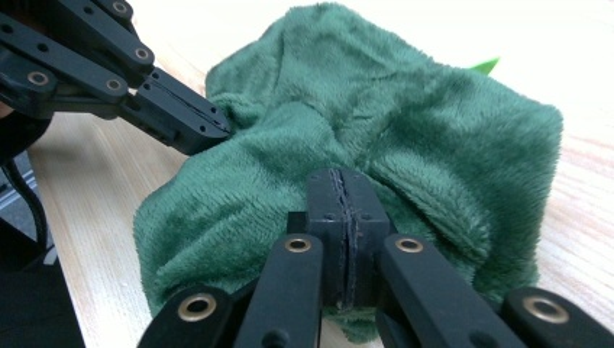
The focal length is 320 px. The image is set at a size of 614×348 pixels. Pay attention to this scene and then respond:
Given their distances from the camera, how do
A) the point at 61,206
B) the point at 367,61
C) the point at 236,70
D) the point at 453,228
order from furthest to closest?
the point at 61,206 → the point at 236,70 → the point at 367,61 → the point at 453,228

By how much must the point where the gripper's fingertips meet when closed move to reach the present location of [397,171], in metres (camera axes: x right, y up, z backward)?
(0.023, 0.007, 0.001)

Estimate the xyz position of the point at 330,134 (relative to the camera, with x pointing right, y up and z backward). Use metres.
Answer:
(0.009, 0.015, -0.118)

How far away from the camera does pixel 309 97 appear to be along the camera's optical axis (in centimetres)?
14.1

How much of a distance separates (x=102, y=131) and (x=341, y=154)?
0.20 m

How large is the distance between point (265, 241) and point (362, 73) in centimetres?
8.8

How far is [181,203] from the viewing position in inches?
3.81

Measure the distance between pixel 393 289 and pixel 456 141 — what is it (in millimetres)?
78

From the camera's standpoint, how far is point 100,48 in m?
0.13

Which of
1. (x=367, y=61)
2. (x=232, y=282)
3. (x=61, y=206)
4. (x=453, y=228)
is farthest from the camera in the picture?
(x=61, y=206)

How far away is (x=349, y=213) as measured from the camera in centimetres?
8.4

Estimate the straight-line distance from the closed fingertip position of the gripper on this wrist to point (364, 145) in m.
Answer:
0.02

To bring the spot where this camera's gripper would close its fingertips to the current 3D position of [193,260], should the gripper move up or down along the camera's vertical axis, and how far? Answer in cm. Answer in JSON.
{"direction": "down", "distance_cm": 1.8}

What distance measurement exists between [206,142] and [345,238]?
86mm

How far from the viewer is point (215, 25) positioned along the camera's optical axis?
0.900 feet

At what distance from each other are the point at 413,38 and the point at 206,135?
6.36 inches

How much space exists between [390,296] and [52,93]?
0.12m

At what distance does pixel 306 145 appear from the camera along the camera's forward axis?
104mm

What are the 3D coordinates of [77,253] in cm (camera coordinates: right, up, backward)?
(-12.7, -4.4, -17.3)

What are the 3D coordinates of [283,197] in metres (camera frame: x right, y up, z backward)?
(-0.007, -0.008, -0.098)

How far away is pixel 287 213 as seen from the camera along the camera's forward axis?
0.313 feet

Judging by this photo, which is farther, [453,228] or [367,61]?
[367,61]

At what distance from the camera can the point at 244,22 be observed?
10.53 inches

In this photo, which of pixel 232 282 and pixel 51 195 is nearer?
pixel 232 282

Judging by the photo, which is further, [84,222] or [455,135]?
[84,222]

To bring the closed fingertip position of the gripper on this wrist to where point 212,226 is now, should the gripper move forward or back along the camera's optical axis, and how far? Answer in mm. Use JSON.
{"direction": "back", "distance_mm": 18}

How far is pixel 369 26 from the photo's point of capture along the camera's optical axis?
0.492ft
